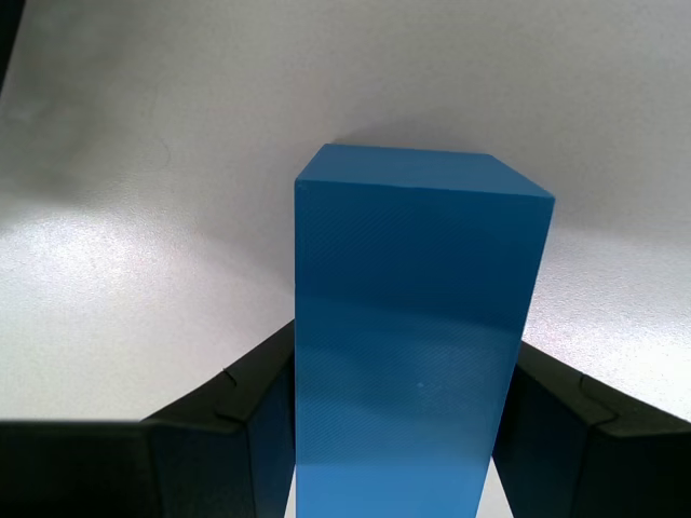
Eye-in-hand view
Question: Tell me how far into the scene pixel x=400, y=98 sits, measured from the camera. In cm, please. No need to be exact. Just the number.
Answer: 10

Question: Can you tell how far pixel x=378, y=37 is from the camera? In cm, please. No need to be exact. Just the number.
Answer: 9

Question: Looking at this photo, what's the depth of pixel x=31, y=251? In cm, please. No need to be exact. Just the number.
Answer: 12

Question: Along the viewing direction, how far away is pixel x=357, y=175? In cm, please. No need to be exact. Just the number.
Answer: 7

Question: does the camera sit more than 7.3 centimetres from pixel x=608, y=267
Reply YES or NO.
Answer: YES.

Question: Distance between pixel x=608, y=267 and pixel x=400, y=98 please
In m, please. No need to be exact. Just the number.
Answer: 0.07

